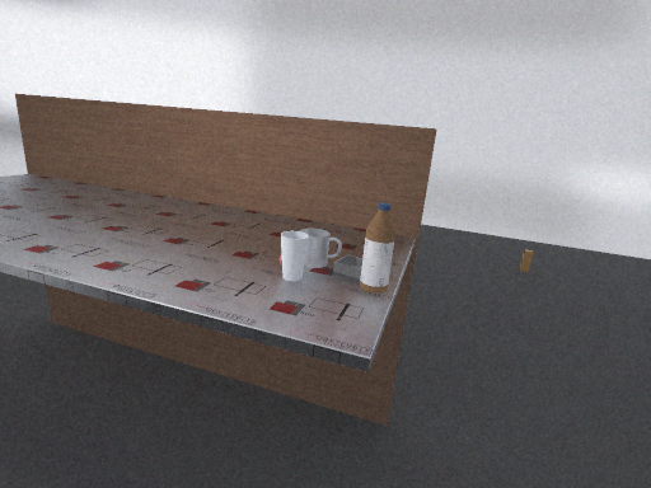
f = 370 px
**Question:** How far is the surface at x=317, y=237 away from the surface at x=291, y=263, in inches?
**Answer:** 5

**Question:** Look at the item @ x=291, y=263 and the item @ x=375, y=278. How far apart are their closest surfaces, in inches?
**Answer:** 5

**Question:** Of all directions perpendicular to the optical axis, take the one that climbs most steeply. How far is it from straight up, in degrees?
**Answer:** 18

